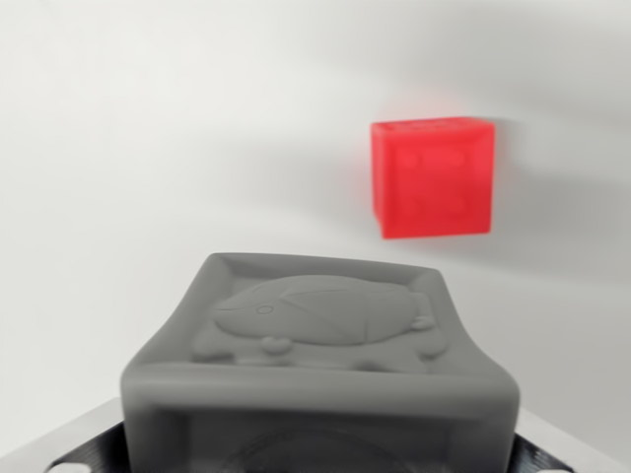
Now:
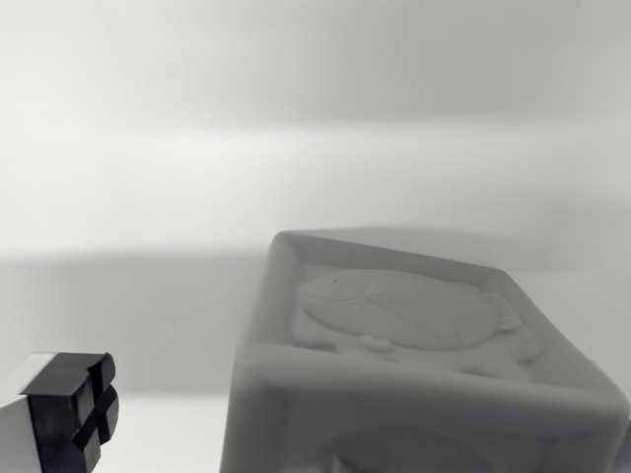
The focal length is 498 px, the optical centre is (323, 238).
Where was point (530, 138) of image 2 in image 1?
[48, 236]
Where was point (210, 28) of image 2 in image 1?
out of view
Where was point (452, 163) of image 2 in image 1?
[21, 237]
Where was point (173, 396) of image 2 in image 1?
out of view
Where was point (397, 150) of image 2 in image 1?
[2, 228]
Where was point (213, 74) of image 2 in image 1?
out of view
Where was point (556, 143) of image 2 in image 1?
[57, 240]
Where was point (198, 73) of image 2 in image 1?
out of view
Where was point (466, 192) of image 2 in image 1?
[26, 248]
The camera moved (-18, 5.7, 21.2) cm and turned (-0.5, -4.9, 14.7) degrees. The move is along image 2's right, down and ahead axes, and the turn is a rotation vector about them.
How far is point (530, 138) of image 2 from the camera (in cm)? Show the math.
Same point in image 1: (48, 236)
Lens distortion: small
With the camera's turn undone = (48, 236) rotated by (0.5, 4.9, -14.7) degrees = (108, 294)
Shift in x = 108 - 530 = -422 px
Pixels from centre = 108 - 323 = -215 px
Depth = (focal length * move right - pixels from centre * move ahead) / shift = (498 * (-18) - (-215) * 21.2) / (-422) = (-8964 - (-4558)) / (-422) = -4406 / (-422) = 10.4 cm
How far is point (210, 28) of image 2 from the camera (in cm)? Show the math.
Same point in image 1: out of view, so can't triangulate
Depth by eye: about 10.3 cm
